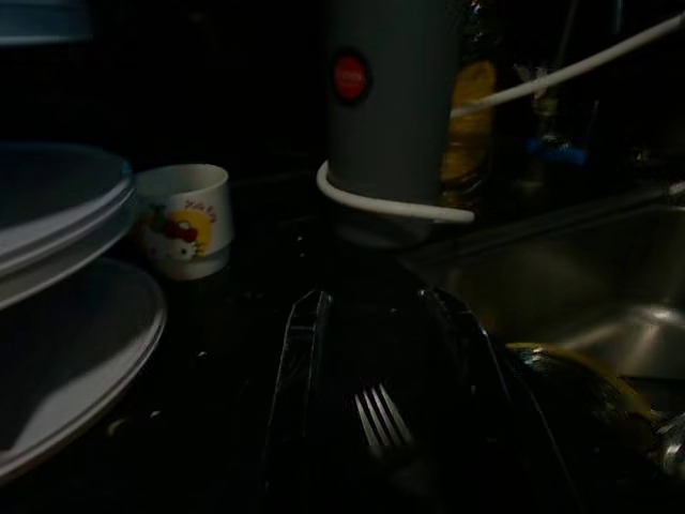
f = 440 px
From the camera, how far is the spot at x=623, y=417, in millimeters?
around 436 mm

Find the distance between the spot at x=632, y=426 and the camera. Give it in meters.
around 0.428 m

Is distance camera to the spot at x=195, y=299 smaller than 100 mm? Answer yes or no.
no

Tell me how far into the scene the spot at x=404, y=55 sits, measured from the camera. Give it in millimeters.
around 315 mm

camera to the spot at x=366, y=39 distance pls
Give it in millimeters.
around 311 mm

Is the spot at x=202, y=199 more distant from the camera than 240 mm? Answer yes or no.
yes

